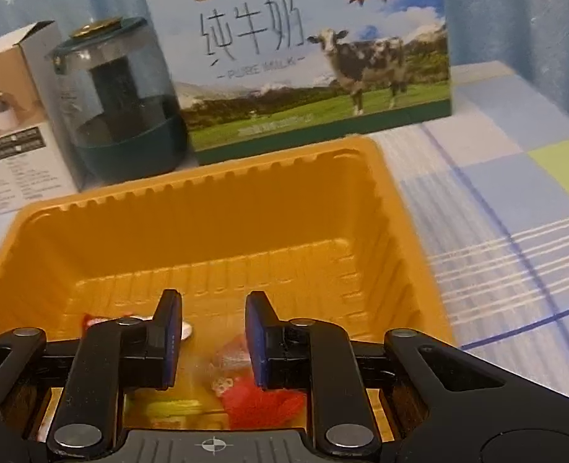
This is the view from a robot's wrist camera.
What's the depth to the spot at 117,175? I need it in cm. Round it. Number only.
45
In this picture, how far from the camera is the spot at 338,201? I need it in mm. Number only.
317
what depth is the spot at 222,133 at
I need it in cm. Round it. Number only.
45
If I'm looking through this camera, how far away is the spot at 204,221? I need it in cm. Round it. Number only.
32
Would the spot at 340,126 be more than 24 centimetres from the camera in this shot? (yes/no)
yes
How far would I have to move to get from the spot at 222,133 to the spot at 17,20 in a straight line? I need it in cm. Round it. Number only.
59
